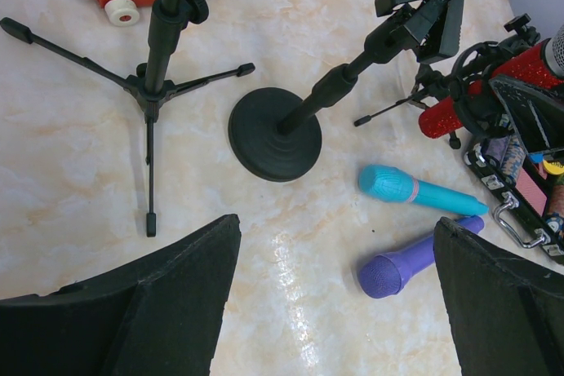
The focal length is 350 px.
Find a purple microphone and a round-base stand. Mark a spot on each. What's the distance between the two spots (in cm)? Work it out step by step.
Purple microphone: at (391, 269), depth ≈ 39.4 cm
Round-base stand: at (277, 156), depth ≈ 38.6 cm
Offset across the image ≈ 17.8 cm
Depth offset = 39.4 − 38.6 = 0.8 cm
Distance = √(offset across the image² + depth offset²) = √(17.8² + 0.8²) = 17.8 cm
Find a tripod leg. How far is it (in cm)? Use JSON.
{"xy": [18, 31], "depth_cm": 29.2}
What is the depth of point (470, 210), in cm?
51.7
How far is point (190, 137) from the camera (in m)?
0.358
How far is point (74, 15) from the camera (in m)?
0.327
